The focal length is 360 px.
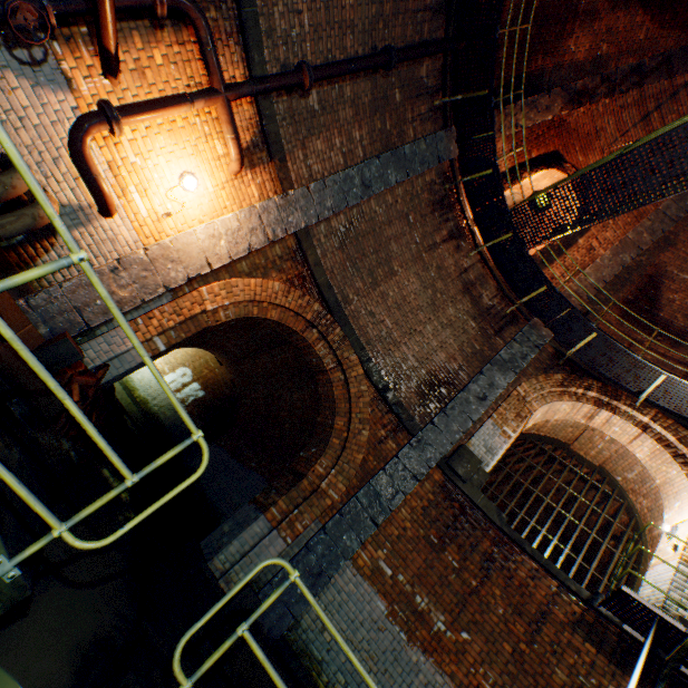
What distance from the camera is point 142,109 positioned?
14.4 ft

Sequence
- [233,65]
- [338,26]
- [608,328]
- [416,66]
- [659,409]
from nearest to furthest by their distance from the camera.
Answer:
[233,65] < [338,26] < [416,66] < [659,409] < [608,328]

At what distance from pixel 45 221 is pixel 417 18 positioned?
301 inches

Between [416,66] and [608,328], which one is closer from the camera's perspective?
[416,66]

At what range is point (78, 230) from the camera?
15.5ft

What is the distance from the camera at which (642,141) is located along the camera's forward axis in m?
6.69

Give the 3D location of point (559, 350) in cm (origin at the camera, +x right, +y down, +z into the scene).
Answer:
(573, 19, 960)

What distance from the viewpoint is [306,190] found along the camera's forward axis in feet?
21.5

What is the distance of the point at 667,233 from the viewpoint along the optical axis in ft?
34.9

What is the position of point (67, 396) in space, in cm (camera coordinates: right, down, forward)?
(-170, 32, 217)

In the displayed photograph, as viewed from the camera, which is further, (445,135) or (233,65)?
(445,135)

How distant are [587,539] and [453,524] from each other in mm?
5044

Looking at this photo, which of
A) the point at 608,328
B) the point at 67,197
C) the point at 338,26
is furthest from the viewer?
the point at 608,328

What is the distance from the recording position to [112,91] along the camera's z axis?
174 inches

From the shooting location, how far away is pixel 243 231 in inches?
236

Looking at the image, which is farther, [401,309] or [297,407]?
[297,407]

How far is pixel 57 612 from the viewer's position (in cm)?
284

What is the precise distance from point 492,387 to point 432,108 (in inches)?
261

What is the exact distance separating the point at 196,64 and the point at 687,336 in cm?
1283

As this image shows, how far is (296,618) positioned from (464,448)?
4.33 metres

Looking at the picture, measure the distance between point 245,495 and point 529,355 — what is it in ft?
26.4

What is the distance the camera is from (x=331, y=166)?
7006 millimetres

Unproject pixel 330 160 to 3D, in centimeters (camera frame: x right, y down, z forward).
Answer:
(-26, -357, 695)
